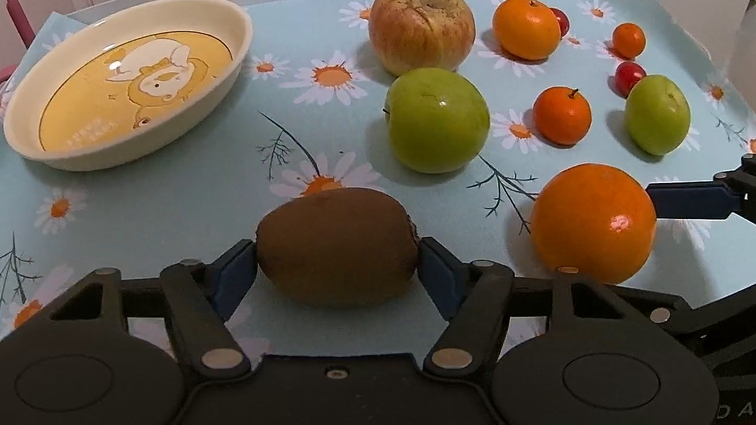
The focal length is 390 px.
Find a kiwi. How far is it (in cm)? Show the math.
Location: (343, 247)
Edge pixels: (257, 247), (416, 247)
Apparent span = 416 - 257 = 159 px
Actual span ≈ 5.9 cm
Depth = focal length · actual span / apparent span = 390 · 5.9 / 159 = 14.5 cm
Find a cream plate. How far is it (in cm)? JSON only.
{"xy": [126, 85], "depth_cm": 26.4}
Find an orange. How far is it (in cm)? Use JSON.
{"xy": [593, 217], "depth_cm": 12.9}
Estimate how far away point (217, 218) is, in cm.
18.8
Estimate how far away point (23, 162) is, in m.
0.214
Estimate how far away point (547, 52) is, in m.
0.271
